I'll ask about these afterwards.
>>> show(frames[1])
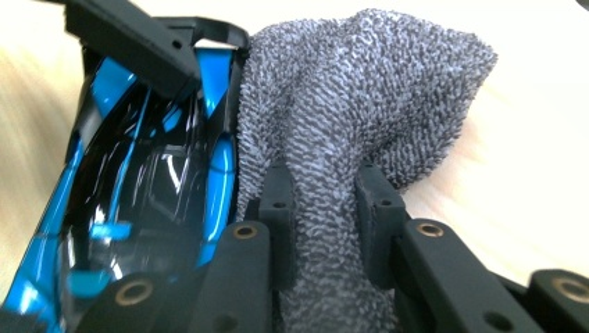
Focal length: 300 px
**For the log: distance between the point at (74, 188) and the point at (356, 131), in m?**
Somewhere around 0.09m.

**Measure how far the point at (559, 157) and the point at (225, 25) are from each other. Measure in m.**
I get 0.15m.

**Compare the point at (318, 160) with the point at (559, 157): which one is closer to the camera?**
The point at (318, 160), it seems.

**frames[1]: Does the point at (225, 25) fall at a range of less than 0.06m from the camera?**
no

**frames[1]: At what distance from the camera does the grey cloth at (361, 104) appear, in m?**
I'd say 0.08m.

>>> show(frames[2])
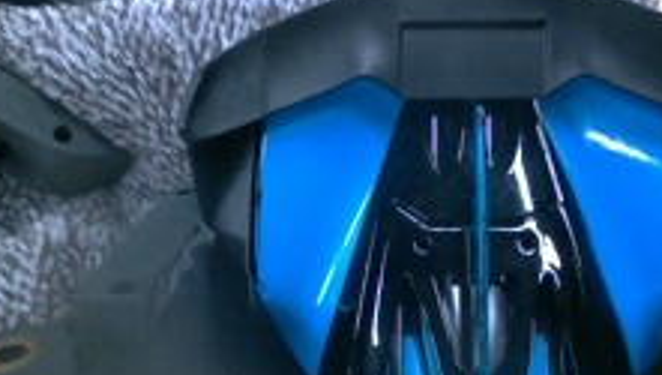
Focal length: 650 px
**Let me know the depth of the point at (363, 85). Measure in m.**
The depth is 0.08m.

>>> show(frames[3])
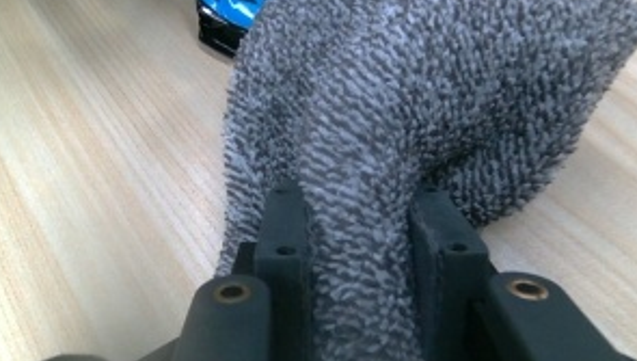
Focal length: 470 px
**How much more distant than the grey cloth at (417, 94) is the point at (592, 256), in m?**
About 0.04m.

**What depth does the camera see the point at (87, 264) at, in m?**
That's 0.13m.

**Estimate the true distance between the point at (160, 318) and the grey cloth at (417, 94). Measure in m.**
Best guess: 0.09m.

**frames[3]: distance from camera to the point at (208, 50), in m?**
The point at (208, 50) sits about 0.17m away.

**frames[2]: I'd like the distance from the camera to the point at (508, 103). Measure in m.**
About 0.08m.

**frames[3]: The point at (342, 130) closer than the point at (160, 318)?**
yes

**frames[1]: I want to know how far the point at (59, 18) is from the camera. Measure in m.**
About 0.17m from the camera.

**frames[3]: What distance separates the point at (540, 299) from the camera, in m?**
0.06m or so.

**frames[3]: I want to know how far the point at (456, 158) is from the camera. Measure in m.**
The depth is 0.09m.

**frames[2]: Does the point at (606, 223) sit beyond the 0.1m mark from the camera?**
no

